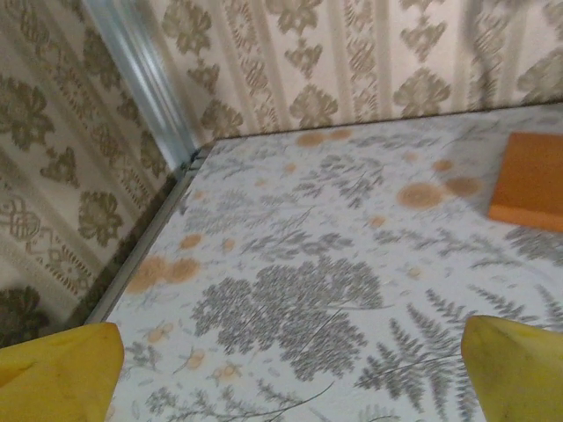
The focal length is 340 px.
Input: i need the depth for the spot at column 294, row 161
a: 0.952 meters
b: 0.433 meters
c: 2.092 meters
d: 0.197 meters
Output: b
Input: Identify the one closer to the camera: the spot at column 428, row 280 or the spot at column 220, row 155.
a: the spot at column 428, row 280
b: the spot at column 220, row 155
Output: a
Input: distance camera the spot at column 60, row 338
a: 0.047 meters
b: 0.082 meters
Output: b
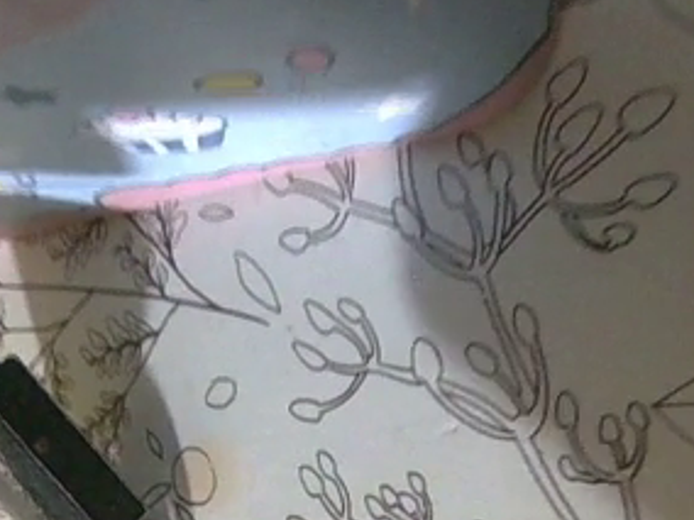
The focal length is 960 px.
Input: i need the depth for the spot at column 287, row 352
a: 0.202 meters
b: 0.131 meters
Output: b
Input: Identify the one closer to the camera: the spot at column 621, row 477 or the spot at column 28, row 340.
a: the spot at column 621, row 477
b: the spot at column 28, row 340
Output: a
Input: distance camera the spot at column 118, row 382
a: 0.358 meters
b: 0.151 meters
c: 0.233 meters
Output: b
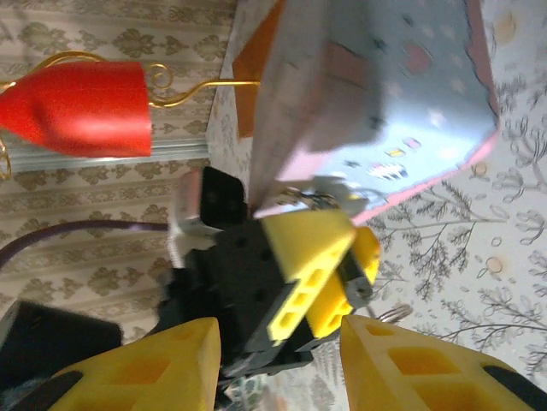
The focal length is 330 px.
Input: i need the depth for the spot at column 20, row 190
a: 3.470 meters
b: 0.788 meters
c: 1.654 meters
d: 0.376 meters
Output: b
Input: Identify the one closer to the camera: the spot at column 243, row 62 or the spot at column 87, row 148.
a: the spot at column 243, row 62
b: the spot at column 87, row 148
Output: b
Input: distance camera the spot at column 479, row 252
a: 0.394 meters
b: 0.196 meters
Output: b
